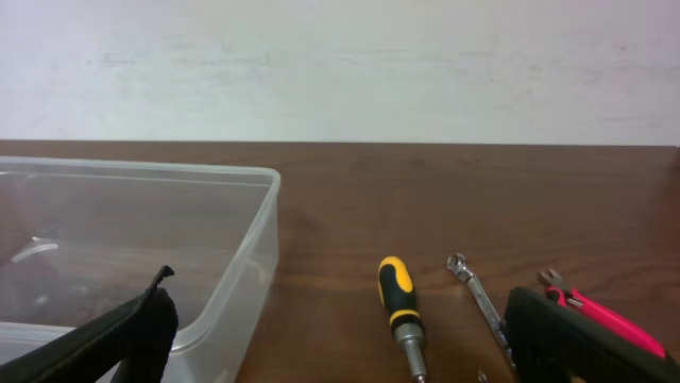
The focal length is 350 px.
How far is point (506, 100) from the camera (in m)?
0.56
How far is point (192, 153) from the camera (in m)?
0.58
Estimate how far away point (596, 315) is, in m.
0.28
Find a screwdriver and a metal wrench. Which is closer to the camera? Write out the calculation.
Screwdriver: pixel (395, 285), depth: about 28.7 cm
Metal wrench: pixel (457, 266), depth: about 33.8 cm
Compare the depths: 28.7 < 33.8
Closer to the camera: screwdriver
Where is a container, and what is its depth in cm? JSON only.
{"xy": [104, 219], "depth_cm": 33.6}
